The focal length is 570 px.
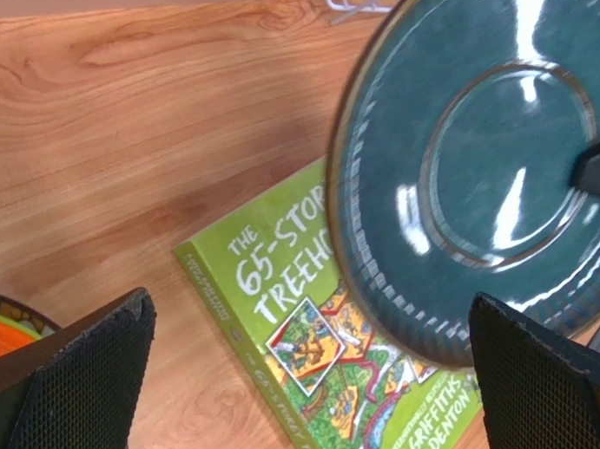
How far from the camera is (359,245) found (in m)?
0.16

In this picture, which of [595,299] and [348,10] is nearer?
[595,299]

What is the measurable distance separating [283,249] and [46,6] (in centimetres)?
16.9

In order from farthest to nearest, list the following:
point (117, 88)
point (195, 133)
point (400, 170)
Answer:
point (195, 133) → point (117, 88) → point (400, 170)

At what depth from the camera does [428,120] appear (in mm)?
162

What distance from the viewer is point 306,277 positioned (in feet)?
1.02

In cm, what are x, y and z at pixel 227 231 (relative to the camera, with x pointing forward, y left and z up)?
(29.0, 3.7, -0.3)

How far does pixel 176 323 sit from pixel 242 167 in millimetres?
102

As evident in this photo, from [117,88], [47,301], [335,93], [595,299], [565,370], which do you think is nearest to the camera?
[565,370]

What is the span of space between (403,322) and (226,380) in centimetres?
14.9

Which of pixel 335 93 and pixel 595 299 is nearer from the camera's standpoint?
pixel 595 299

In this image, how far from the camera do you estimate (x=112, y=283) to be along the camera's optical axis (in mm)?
273

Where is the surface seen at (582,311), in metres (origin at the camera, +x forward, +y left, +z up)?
(0.202, -0.103, -0.032)

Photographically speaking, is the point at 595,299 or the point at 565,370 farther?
the point at 595,299

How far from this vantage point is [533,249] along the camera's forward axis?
19.4 cm

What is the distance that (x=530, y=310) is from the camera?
198 millimetres

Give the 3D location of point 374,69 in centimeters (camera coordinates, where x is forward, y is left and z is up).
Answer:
(14.6, -1.9, 4.0)

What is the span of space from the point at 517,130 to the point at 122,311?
0.13 meters

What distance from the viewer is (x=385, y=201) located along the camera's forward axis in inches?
6.45

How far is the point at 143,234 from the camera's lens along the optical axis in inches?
11.38

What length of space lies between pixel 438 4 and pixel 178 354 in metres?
0.21

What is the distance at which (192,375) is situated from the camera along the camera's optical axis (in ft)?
0.94

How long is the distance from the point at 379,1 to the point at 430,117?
0.33 m
